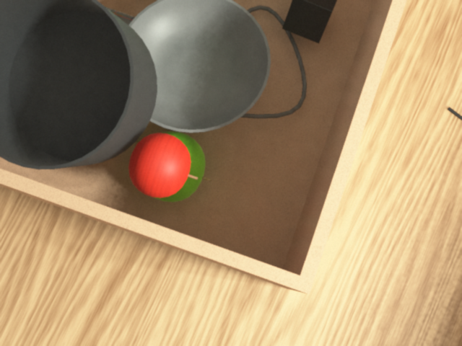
<question>I'd like the distance from the camera to the bowl seen at [203, 61].
Options: 24 centimetres | 74 centimetres | 42 centimetres | 14 centimetres</question>
<answer>74 centimetres</answer>
<question>Distance, the spot at pixel [111, 71] to the bowl seen at [203, 61]?
Options: 11 centimetres | 20 centimetres</question>
<answer>11 centimetres</answer>
<question>Report the point-to-point distance between the spot at pixel [451, 178] and the spot at pixel [284, 130].
Options: 21 centimetres | 42 centimetres | 84 centimetres</question>
<answer>21 centimetres</answer>
<question>Estimate the distance from the camera to the spot at pixel [451, 178].
Options: 134 centimetres | 77 centimetres</question>
<answer>77 centimetres</answer>
<question>Compute the depth of the spot at pixel [76, 42] in camera coordinates.
Options: 68 centimetres | 40 centimetres</question>
<answer>68 centimetres</answer>
<question>The spot at pixel [111, 71]: more than 30 centimetres from the lens or not?
Options: Yes | No</question>
<answer>Yes</answer>
<question>Is the spot at pixel [284, 130] less than 40 centimetres out from the lens?
Options: No | Yes</question>
<answer>No</answer>
